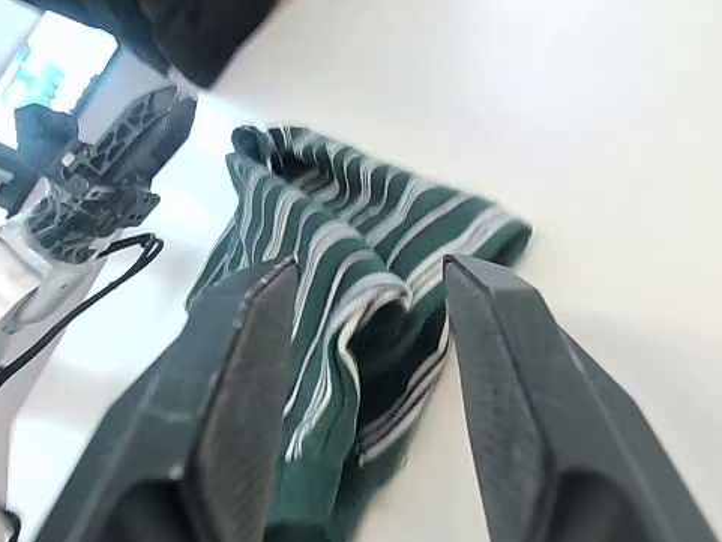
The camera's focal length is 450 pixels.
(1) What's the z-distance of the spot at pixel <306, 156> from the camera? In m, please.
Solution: 0.292 meters
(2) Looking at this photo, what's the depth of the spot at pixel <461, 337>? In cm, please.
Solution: 9.0 centimeters
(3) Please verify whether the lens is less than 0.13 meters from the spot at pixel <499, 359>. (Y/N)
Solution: Y
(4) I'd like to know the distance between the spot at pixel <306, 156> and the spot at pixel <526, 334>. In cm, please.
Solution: 24.8 centimeters
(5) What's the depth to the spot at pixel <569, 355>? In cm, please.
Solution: 6.3 centimeters
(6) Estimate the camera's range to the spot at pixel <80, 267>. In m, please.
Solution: 0.313 meters
